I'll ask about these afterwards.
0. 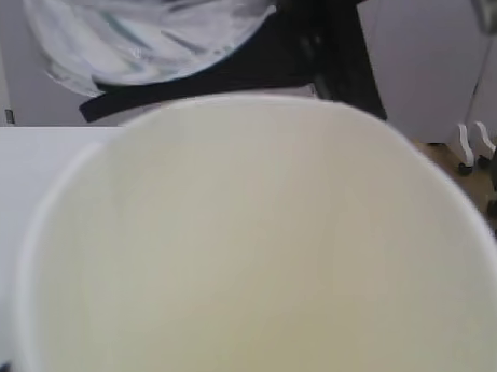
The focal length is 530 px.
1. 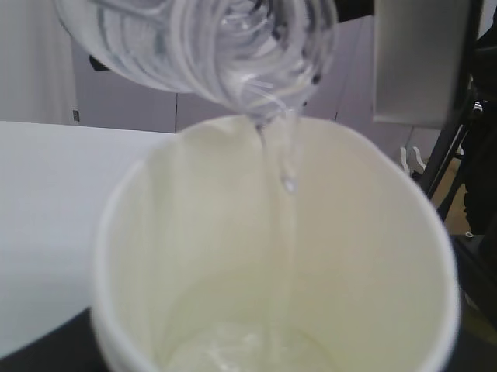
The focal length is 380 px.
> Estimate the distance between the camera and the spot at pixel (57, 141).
Looking through the camera, the spot at pixel (57, 141) is about 0.449 m away.
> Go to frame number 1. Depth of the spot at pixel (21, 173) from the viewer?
The spot at pixel (21, 173) lies at roughly 0.387 m from the camera.
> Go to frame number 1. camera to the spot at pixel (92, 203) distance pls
The z-distance from the camera to the spot at pixel (92, 203) is 0.364 m.
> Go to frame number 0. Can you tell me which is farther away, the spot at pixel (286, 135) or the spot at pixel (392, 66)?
Between the spot at pixel (286, 135) and the spot at pixel (392, 66), the more distant from the lens is the spot at pixel (392, 66).
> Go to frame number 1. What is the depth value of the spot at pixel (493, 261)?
The spot at pixel (493, 261) sits 0.300 m from the camera.
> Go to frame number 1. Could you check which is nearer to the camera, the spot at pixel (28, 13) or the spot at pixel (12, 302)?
Between the spot at pixel (28, 13) and the spot at pixel (12, 302), the one more in the foreground is the spot at pixel (12, 302).
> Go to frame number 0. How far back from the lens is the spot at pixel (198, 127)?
Along the camera's viewing axis, the spot at pixel (198, 127) is 0.100 m out.
